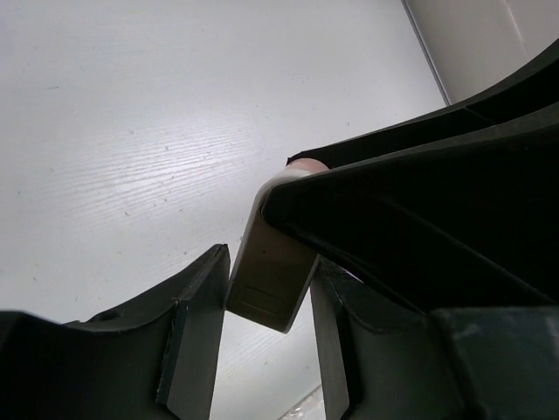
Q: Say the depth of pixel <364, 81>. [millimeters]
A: The camera is 605 millimeters from pixel <364, 81>.
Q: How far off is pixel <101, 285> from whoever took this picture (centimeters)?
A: About 32.8 centimeters from the camera.
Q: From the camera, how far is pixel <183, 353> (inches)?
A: Somewhere near 3.2 inches.
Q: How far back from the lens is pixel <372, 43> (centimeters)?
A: Roughly 64.3 centimeters.
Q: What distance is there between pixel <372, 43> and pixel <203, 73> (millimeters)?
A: About 370 millimeters.
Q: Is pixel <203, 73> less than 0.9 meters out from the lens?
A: yes
